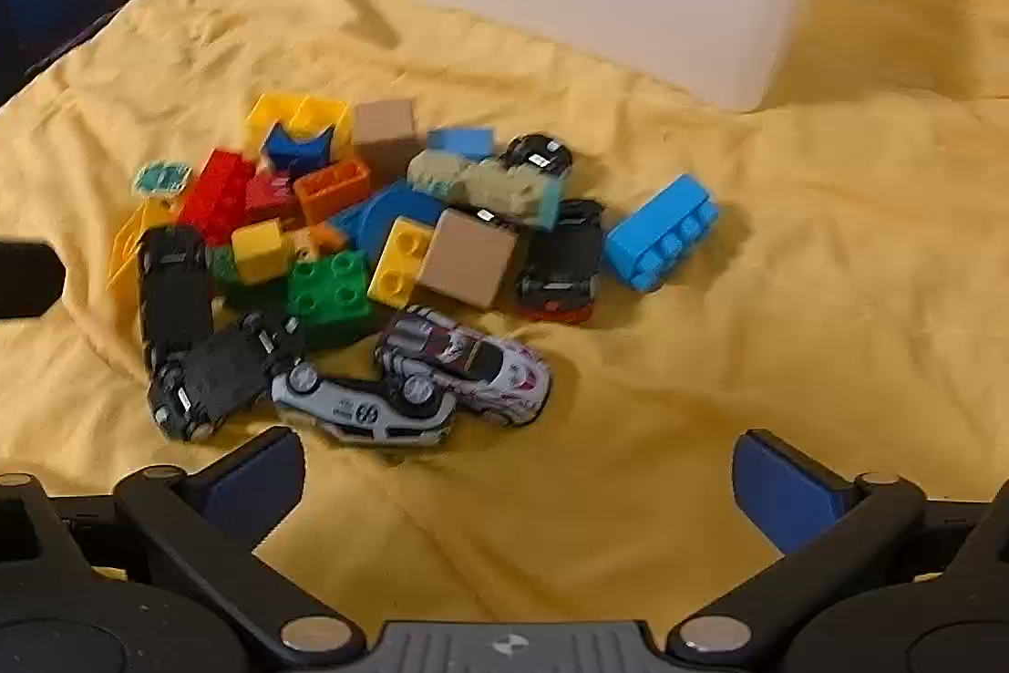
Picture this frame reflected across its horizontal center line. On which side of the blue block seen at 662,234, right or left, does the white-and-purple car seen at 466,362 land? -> left
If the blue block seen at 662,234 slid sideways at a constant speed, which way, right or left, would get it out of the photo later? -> left
